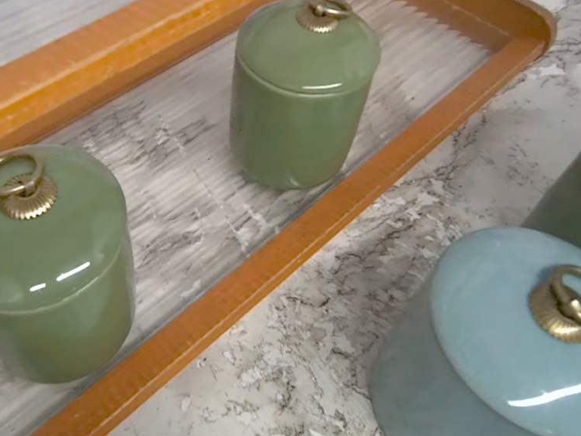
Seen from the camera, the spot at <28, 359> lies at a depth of 19.6 centimetres.
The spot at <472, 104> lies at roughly 37.9 centimetres from the camera.
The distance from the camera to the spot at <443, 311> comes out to 20.6 centimetres.
